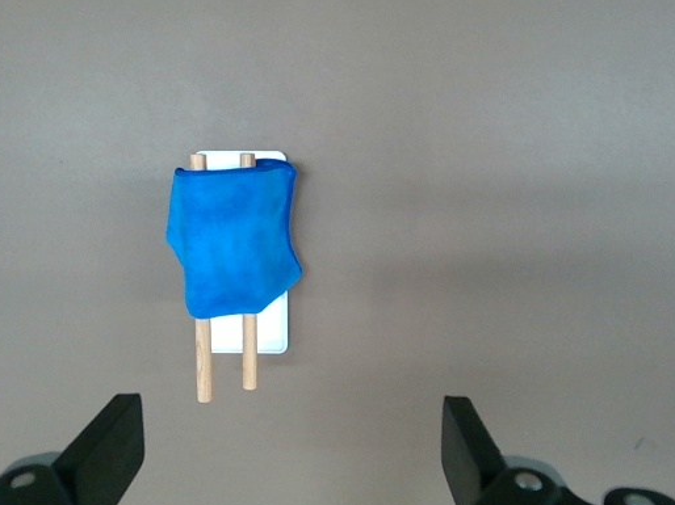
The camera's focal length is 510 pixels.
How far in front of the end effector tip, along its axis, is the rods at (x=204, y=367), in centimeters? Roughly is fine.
about 32 cm
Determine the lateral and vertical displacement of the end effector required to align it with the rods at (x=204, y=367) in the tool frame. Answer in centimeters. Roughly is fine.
11 cm left, then 10 cm down
